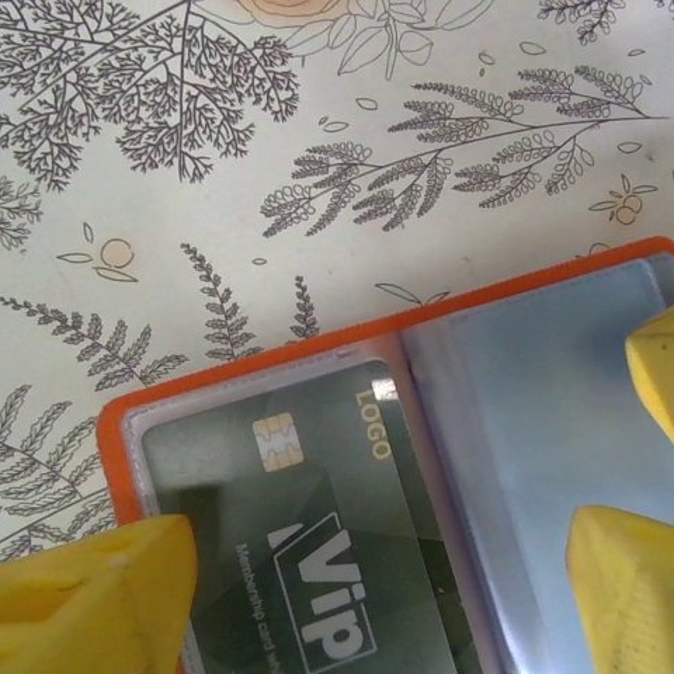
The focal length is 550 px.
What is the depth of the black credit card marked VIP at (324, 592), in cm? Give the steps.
Actual span: about 1.6 cm
Edges: (287, 604), (361, 582)
Apparent span = sqrt((361 - 287)^2 + (604 - 582)^2) = 77 px
Depth = focal length * actual span / apparent span = 550 * 1.6 / 77 = 11.4 cm
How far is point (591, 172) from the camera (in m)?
0.143
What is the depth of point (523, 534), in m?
0.124
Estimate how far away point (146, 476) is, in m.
0.113
